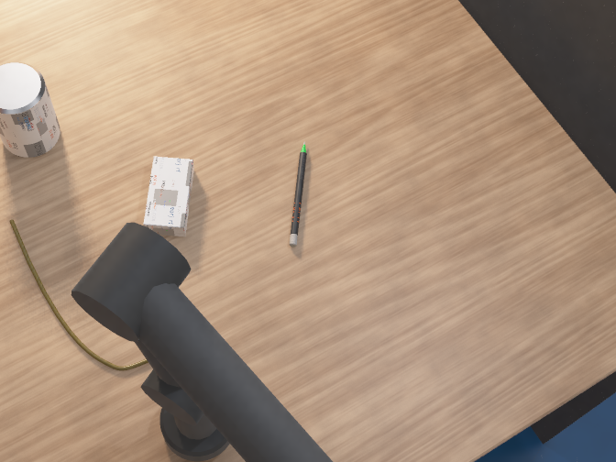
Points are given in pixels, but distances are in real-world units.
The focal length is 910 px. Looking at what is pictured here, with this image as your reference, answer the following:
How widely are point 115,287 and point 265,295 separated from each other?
0.444 metres

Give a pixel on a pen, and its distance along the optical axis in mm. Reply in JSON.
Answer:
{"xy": [298, 197], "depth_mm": 1155}

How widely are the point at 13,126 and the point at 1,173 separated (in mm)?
86

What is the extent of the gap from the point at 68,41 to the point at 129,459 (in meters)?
0.576

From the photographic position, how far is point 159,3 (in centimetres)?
128.2

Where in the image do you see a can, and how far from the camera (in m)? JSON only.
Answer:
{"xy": [21, 109], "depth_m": 1.069}

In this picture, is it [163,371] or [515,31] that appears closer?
[163,371]

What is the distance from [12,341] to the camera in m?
1.061

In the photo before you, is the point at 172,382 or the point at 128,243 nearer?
the point at 128,243

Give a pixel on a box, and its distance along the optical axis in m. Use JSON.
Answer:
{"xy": [169, 195], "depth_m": 1.124}

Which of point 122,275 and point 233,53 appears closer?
point 122,275

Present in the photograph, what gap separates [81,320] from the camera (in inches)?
42.41

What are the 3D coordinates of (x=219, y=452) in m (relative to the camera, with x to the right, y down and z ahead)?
(-0.098, 0.244, 1.009)

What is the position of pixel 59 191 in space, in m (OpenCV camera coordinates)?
(-0.312, -0.050, 1.147)

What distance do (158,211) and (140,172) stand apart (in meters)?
0.078

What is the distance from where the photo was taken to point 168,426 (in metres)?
0.996

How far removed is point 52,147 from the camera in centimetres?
116.7

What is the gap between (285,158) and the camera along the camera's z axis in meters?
1.189

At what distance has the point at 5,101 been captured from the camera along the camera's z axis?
1.070m

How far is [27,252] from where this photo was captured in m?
1.105
